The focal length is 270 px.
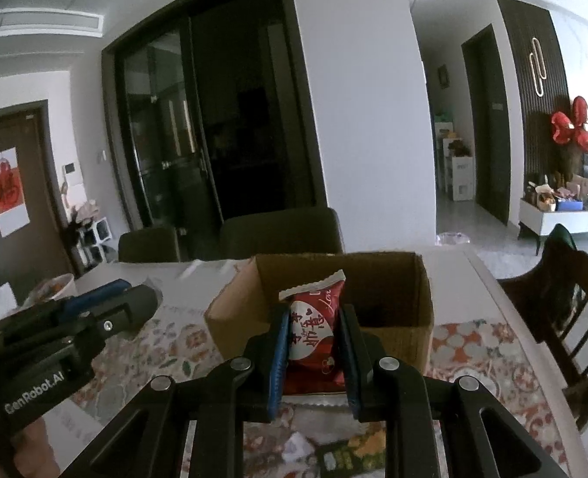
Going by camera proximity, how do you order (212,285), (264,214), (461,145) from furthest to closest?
(461,145), (264,214), (212,285)

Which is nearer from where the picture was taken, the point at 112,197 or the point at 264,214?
the point at 264,214

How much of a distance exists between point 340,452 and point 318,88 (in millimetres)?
1381

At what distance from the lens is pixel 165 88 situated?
4.820 ft

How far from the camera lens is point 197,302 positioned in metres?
0.586

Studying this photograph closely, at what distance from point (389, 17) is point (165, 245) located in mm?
1466

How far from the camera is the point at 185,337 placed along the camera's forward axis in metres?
0.470

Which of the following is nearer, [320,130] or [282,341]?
[282,341]

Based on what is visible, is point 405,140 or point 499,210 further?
point 499,210

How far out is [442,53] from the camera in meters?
2.672

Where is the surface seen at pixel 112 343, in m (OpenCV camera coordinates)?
(-0.410, 0.230, 0.467)

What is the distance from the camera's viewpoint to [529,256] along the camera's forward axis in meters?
1.536

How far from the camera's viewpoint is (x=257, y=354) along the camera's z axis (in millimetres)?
83

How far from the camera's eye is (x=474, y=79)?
220.3 cm

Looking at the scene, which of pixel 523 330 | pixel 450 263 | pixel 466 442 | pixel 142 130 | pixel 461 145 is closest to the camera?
pixel 466 442

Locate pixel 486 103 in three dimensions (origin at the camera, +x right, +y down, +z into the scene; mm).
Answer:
(2138, -1553, 2153)

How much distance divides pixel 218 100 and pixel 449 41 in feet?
10.331

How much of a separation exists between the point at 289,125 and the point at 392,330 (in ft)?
4.777

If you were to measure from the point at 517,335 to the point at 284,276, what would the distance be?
14.93 inches

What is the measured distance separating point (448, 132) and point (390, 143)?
109.04 inches

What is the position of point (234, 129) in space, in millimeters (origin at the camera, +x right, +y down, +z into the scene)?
(-381, -678, 1552)

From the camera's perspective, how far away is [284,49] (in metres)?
1.274

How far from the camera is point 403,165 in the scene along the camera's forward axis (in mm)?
1249
